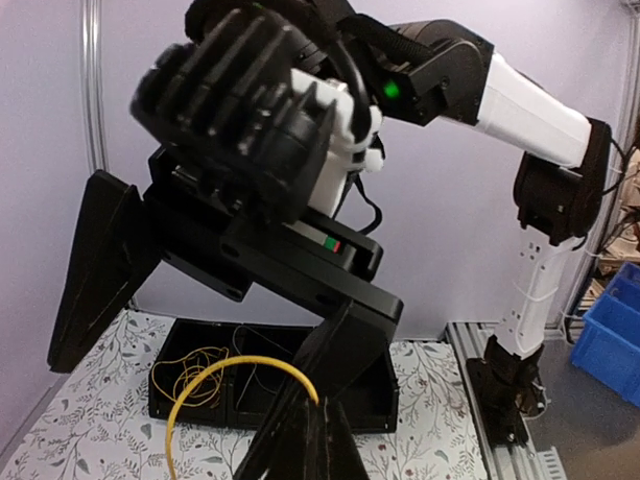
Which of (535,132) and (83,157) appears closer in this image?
(535,132)

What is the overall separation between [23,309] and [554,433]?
2.948 ft

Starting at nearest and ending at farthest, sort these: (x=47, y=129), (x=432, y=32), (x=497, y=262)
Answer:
1. (x=432, y=32)
2. (x=47, y=129)
3. (x=497, y=262)

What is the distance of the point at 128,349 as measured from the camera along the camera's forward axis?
595 mm

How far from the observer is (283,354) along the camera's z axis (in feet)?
1.889

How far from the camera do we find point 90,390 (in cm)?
48.7

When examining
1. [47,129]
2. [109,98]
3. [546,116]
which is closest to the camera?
[546,116]

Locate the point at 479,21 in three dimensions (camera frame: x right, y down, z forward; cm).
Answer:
(26.9, -36.4, 47.8)

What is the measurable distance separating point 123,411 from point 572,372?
0.826 metres

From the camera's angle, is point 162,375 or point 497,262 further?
point 497,262

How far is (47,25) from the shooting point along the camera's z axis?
0.395 m

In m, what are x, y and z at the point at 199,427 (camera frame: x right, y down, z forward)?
(-0.180, 0.283, 0.466)

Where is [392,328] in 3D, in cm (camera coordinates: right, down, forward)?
(2.5, 3.1, 12.2)

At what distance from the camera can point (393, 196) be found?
2.024 ft

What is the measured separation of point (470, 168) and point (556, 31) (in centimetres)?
31.7

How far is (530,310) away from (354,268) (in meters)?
0.366

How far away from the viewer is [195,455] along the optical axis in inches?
16.53

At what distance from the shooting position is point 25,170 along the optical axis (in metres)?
0.426

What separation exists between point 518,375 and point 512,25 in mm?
564

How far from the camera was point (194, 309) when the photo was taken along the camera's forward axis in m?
0.756

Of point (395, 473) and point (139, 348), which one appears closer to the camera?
point (395, 473)

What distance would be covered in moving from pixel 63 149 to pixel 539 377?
97.0 cm

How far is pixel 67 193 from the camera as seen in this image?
53.9 cm
